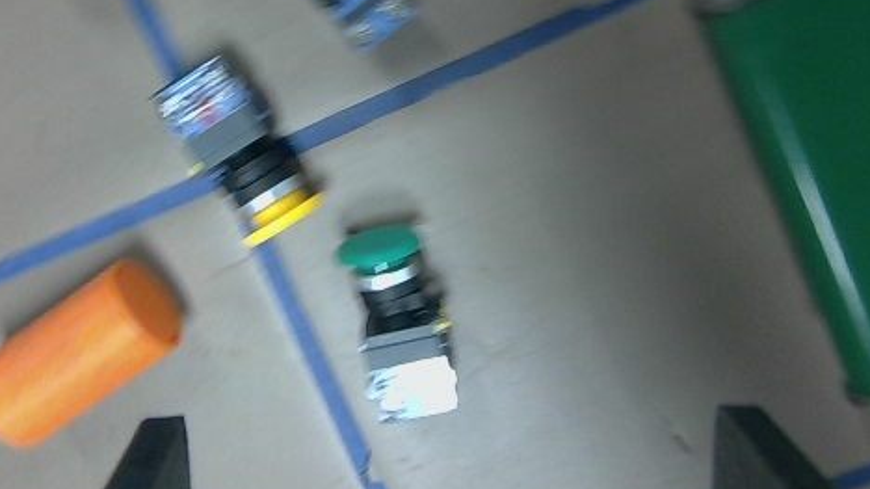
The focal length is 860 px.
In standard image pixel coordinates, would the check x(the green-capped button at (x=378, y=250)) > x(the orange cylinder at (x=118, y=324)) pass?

yes

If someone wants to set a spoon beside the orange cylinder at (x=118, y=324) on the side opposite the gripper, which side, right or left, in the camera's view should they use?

left

